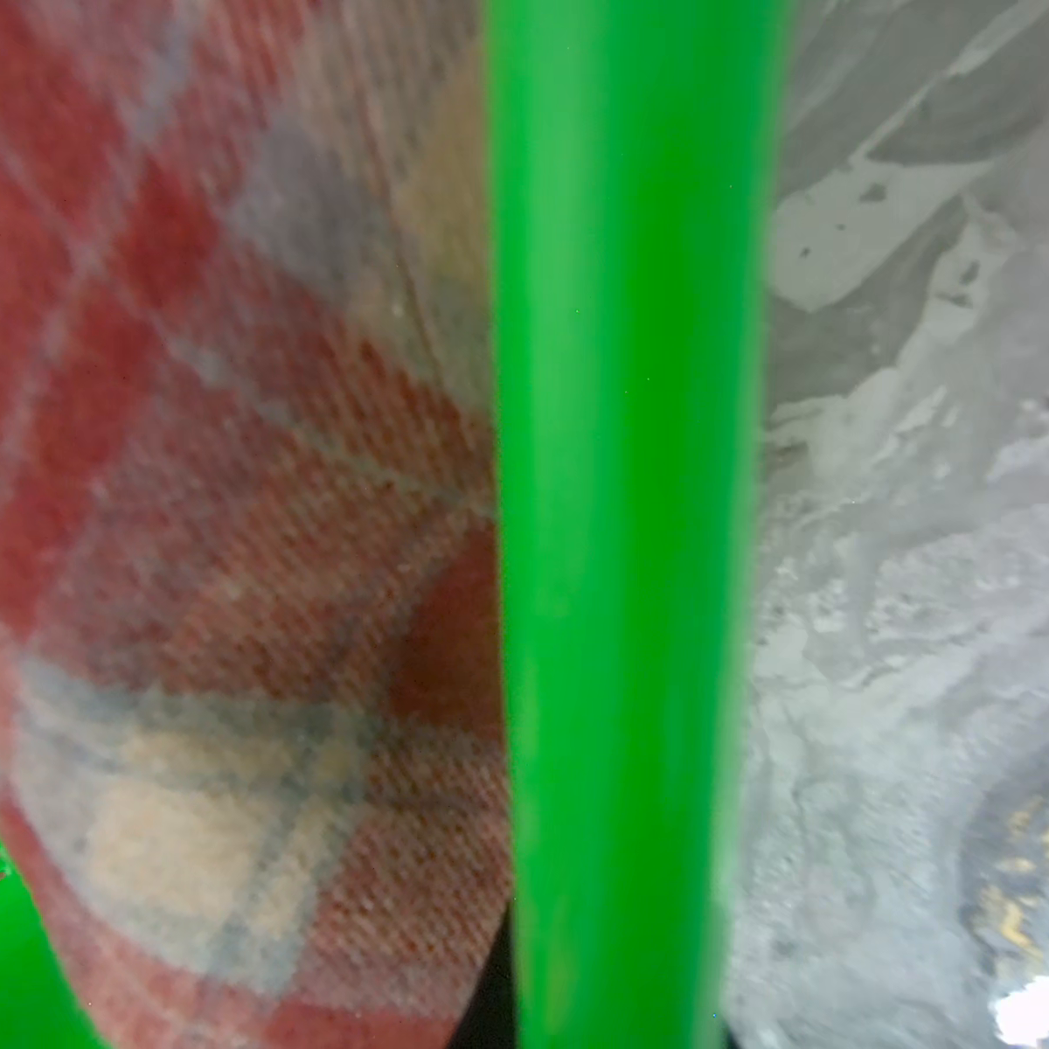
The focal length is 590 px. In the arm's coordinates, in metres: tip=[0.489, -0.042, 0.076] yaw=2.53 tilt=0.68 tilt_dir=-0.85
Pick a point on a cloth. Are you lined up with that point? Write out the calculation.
Cloth: pixel (153, 220)
Going straight down, the gripper lands at: (745, 672)
Offset right in the picture ≈ -0.019 m
Offset up in the picture ≈ 0.084 m
Picture right, in the arm's axes = (cos(yaw), sin(yaw)) = (cos(2.53), sin(2.53)) = (-0.819, 0.574)
Picture up, in the arm's axes = (-sin(yaw), cos(yaw)) = (-0.574, -0.819)
Move = offset right × picture right + offset up × picture up = -0.019 × (-0.819, 0.574) + 0.084 × (-0.574, -0.819) = (-0.033, -0.080) m
Goal = tip + move = (0.489, -0.042) + (-0.033, -0.080) = (0.456, -0.122) m
Length of the move = √((-0.033)² + (-0.080)²) = 0.087 m
Lined up (within 0.02 m)? 0.087 ≥ 0.02, so no
